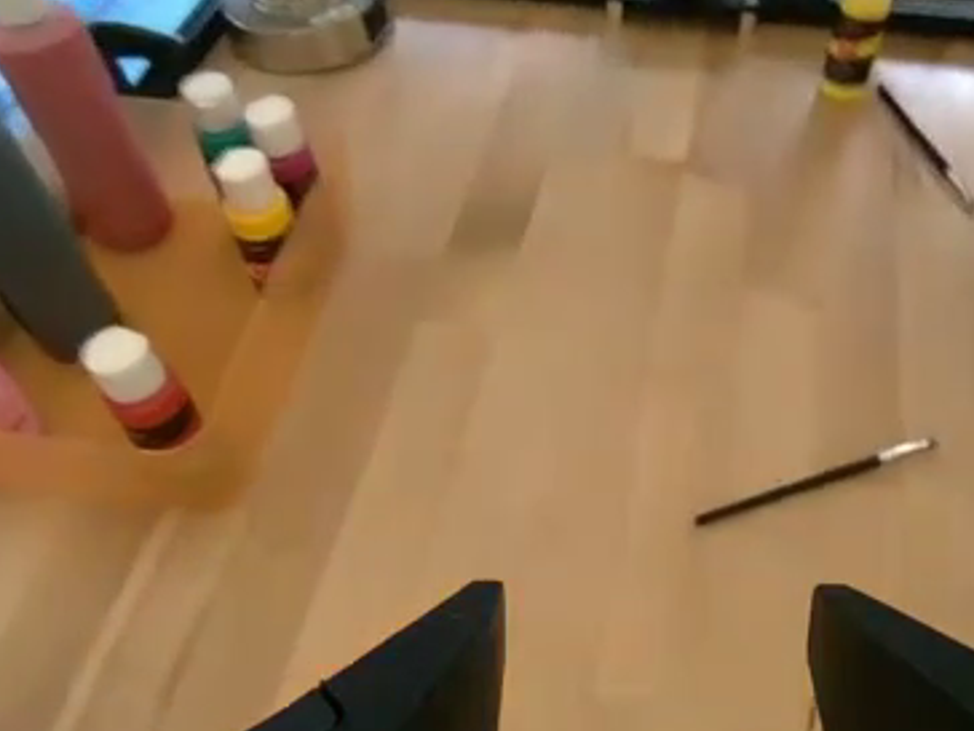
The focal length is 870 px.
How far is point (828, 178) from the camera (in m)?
0.59
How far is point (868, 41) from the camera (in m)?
0.60
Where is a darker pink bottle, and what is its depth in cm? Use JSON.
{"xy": [41, 46], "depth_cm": 44.1}
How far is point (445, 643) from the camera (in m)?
0.08
